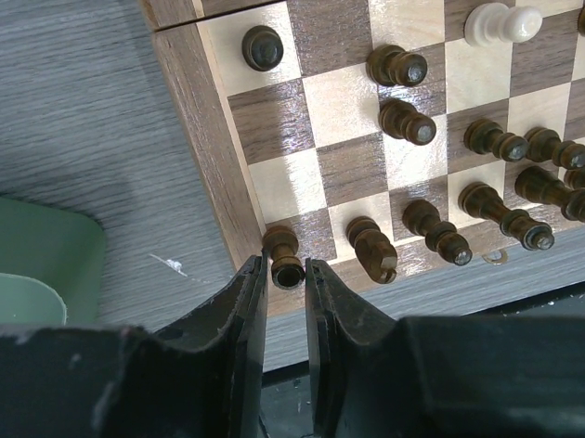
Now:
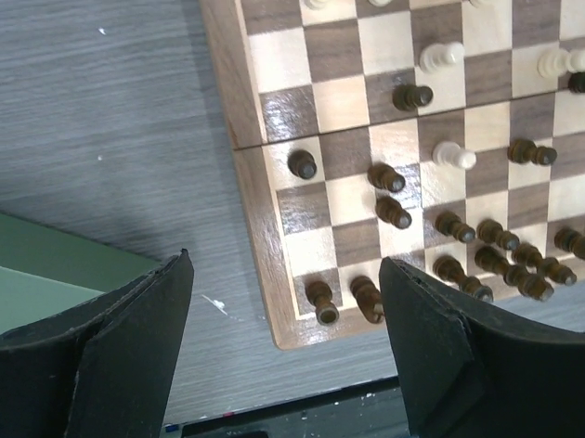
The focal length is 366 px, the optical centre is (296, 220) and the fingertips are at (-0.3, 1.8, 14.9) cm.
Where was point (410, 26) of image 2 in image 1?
out of view
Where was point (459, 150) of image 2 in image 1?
[512, 11]
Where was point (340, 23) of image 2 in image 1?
out of view
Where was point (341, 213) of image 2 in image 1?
[328, 128]
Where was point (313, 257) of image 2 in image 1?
[292, 193]
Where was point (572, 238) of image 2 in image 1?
out of view
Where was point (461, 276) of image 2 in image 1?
[501, 209]
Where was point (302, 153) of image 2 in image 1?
[259, 29]
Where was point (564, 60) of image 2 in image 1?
out of view
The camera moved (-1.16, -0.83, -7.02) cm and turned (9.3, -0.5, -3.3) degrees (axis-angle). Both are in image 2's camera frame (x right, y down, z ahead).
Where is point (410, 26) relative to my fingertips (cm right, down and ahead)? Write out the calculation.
In image 1: out of view, so can't triangulate
Depth ≈ 20.3 cm
Right of the camera ≈ 6.4 cm
Down from the camera ≈ -10.9 cm
Offset = (right, down, depth) − fingertips = (6.4, -10.9, 20.3) − (-0.3, 1.8, 14.9) = (6.7, -12.7, 5.4) cm
Would closing now pinch that exact spot? no
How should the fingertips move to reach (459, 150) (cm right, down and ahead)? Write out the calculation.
In image 1: (512, 11)
Lens distortion: small
Without the rotation = (512, 11) rotated by (-9.3, 0.5, 3.3) degrees = (510, 94)
Disparity in y = 94 − 150 = -56 px
Pixels from centre = 94 − 220 = -126 px
Depth = (focal length × move down − pixels from centre × move ahead) ÷ disparity = (366 × (-0.83) − (-126) × (-7.02)) ÷ (-56) = (-303.78 − 884.52) ÷ (-56) = -1188.3 ÷ (-56) = 21.2 cm
Right of the camera = (x − centre x) × depth ÷ focal length = (459 − 296) × 21.2 ÷ 366 = 9.4 cm
Down from the camera = (y − centre y) × depth ÷ focal length = (150 − 220) × 21.2 ÷ 366 = -4.1 cm
Offset = (right, down, depth) − fingertips = (9.4, -4.1, 21.2) − (-0.3, 1.8, 14.9) = (9.7, -5.9, 6.3) cm
Would closing now pinch that exact spot? no
